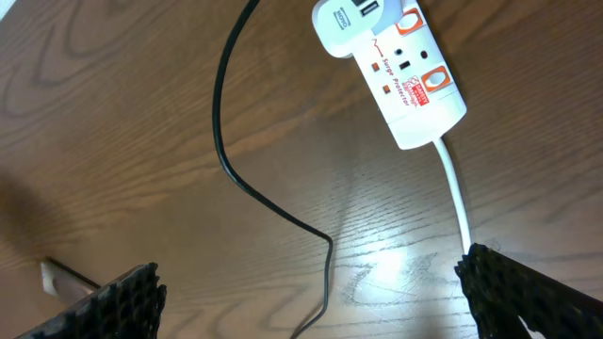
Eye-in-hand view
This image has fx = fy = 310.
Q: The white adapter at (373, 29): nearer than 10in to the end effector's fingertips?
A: yes
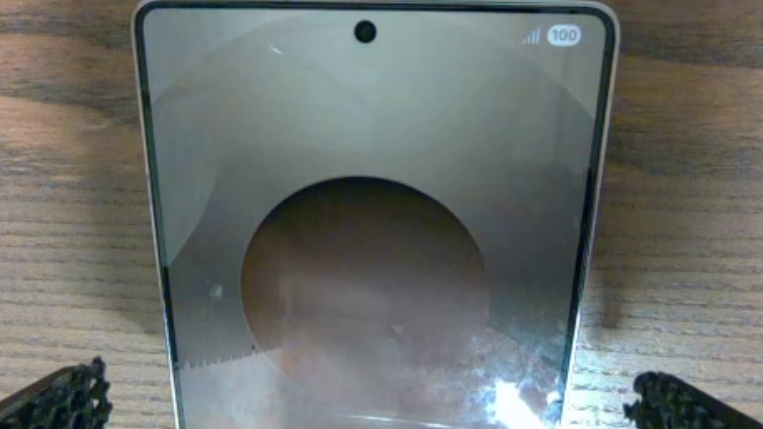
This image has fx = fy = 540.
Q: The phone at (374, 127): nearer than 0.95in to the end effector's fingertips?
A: no
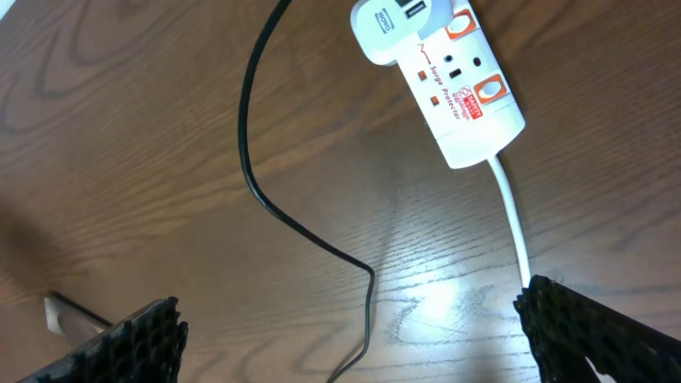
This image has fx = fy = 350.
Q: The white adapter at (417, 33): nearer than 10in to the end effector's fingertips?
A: yes
